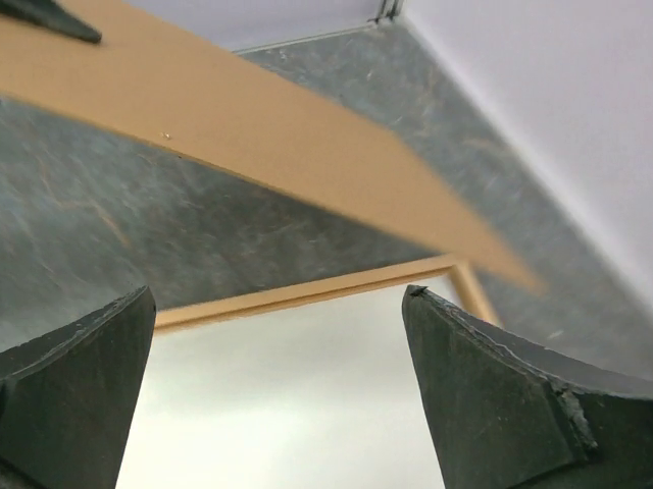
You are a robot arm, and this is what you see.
how far the spot at <620, 235> from the board at <209, 112>
I need it in centimetres.
~53.5 centimetres.
Is the board at <209, 112> or is the frame rail at <301, 295> the farther one from the camera?
The frame rail.
Estimate the camera's range to the spot at <414, 462>. I need it in centimetres.
~41.5 centimetres.
the depth at the spot at <168, 366>, in centimetres?
~42.1 centimetres.
Estimate the camera's range to the spot at <615, 137>. I need it in centimetres.
~55.1 centimetres.
Looking at this photo, what's the depth of the spot at <235, 108>, in centimetres?
~30.1 centimetres.
Camera-wise, the spot at <52, 408> or the spot at <620, 235>, which is closer?
The spot at <52, 408>.
What's the depth to the spot at <518, 438>, in centimetres?
~8.1 centimetres.
